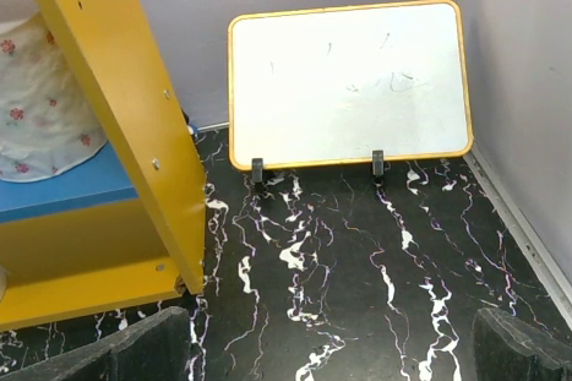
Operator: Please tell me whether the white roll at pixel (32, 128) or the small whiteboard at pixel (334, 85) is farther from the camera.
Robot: The small whiteboard.
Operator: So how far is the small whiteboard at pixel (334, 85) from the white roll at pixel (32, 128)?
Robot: Roughly 13.5 inches.
